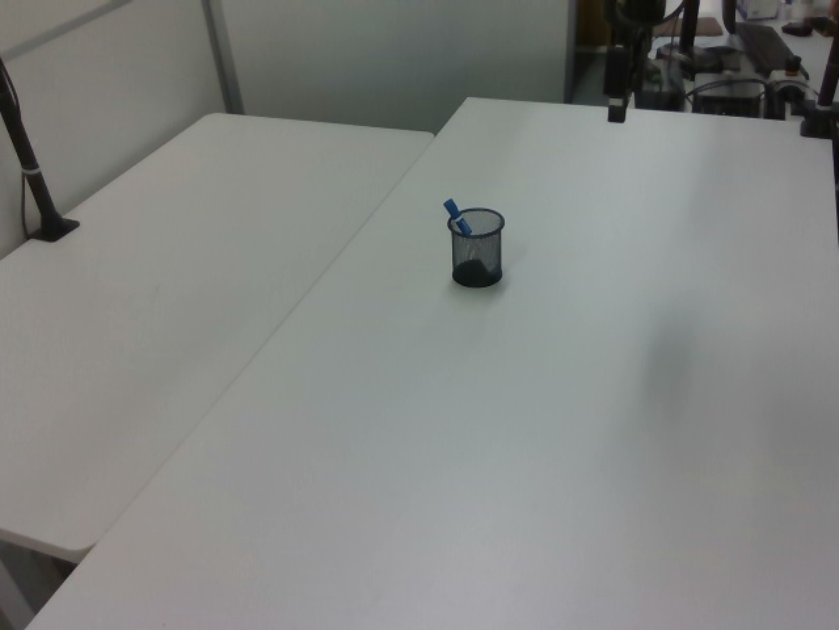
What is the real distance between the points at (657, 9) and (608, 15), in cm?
5.5
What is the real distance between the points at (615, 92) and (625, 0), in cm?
10.2
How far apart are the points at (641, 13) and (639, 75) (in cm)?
13.3
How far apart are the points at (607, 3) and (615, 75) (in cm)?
8.4
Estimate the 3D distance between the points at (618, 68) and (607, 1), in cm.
8.0
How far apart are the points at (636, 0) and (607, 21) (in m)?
0.044
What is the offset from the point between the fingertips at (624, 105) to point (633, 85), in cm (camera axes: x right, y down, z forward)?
1.8, -3.2, 2.4
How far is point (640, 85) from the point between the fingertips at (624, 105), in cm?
4.5
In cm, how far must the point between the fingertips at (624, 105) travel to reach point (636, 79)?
4.7
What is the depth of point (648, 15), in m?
0.930
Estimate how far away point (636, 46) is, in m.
0.969
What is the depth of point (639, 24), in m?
0.936
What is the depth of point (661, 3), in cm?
93.0
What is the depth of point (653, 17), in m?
0.934
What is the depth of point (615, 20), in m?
0.943
